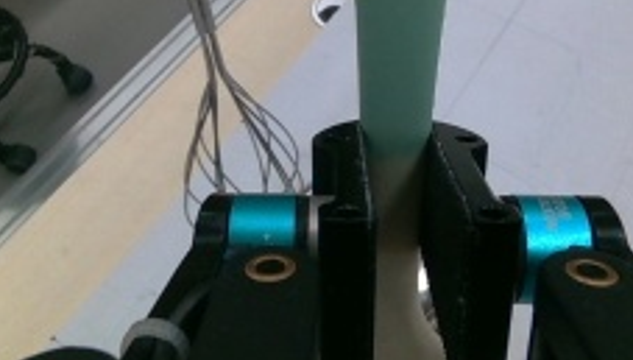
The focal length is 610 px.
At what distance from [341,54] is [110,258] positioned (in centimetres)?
23.7

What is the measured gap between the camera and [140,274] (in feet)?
1.354

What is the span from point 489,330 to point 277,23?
0.475 meters

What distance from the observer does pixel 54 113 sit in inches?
49.04

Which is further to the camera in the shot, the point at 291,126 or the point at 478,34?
the point at 478,34

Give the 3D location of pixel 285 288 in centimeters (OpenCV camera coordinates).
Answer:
(-0.3, 1.2, 6.6)

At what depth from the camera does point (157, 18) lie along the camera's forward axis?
1355 millimetres

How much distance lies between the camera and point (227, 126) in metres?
0.470

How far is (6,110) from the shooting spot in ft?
4.130

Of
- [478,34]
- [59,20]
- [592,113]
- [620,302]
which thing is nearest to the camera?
[620,302]

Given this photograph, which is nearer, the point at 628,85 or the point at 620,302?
the point at 620,302

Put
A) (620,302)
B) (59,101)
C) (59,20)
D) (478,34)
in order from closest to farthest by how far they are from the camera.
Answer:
(620,302) → (478,34) → (59,101) → (59,20)

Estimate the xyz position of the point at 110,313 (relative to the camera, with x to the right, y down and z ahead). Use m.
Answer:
(-0.133, 0.086, 0.402)

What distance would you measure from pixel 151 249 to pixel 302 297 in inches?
14.76

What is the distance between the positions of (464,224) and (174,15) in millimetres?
1374

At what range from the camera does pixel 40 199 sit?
3.768ft

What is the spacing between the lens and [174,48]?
130.3cm

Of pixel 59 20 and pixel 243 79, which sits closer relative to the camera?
pixel 243 79

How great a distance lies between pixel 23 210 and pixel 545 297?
3.982 feet

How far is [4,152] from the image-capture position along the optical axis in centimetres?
114.8

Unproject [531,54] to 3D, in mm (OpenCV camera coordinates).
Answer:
(175, -103, 483)

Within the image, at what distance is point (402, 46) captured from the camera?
86 mm
